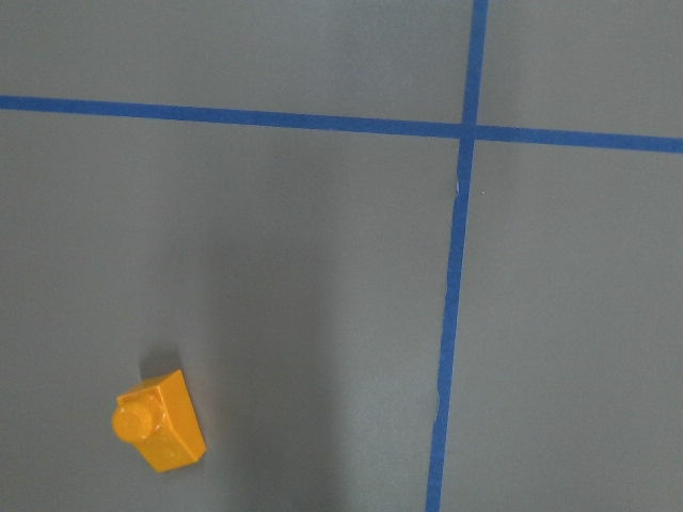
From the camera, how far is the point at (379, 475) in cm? 35.3
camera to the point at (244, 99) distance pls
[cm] 34.7
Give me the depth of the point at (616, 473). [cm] 34.3
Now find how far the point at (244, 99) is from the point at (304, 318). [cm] 16.0
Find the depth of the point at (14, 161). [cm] 36.0
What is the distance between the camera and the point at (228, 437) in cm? 35.9
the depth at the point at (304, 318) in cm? 35.2
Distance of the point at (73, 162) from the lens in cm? 35.7
